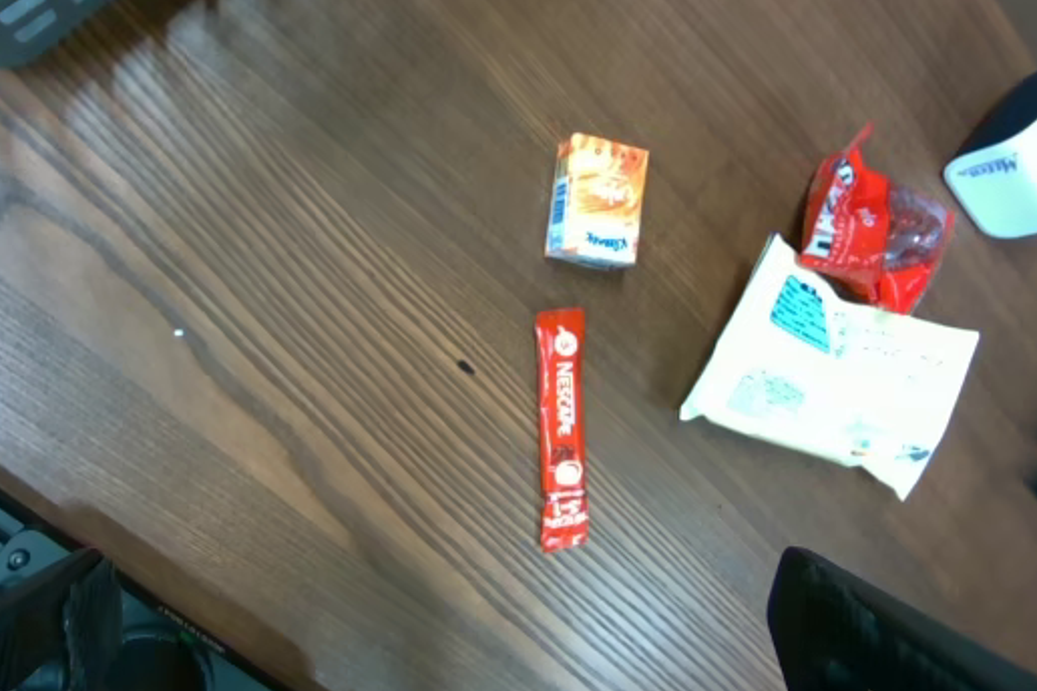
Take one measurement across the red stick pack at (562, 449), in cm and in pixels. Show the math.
Actual size ≈ 15.5 cm
Edge pixels: (560, 310), (565, 547)
Size in the image = √((565 - 560)² + (547 - 310)²) = 237 px
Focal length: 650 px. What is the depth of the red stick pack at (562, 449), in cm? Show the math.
Distance from the camera = focal length × actual size / size in the image = 650 × 15.5 / 237 = 42.5 cm
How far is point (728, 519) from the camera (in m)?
0.470
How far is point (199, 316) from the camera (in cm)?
36.0
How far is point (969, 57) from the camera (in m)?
0.518
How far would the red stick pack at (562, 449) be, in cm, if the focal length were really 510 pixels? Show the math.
Distance from the camera = focal length × actual size / size in the image = 510 × 15.5 / 237 = 33.4 cm
